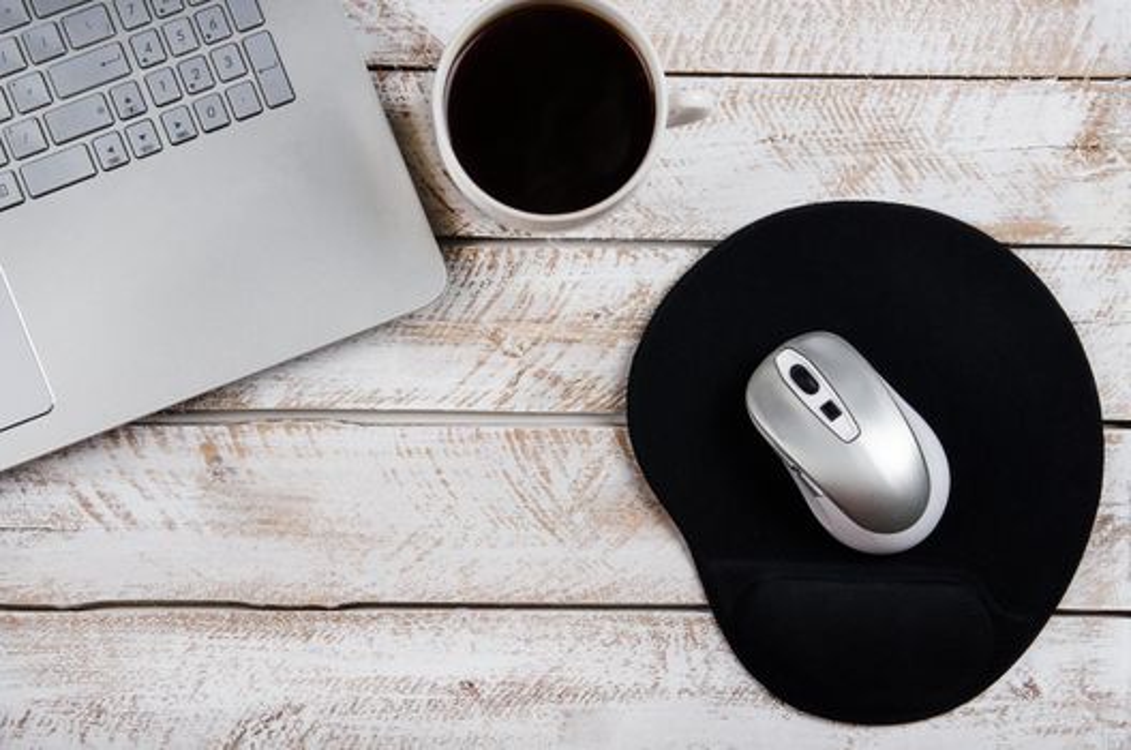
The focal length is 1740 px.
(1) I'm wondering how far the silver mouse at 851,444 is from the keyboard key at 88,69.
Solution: Approximately 0.378 m
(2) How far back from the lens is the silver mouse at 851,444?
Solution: Approximately 0.781 m
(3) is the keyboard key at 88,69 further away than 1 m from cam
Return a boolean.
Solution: False
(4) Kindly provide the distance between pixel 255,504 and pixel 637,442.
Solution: Approximately 0.188 m
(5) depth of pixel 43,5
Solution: Approximately 0.765 m
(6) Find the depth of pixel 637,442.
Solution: Approximately 0.842 m
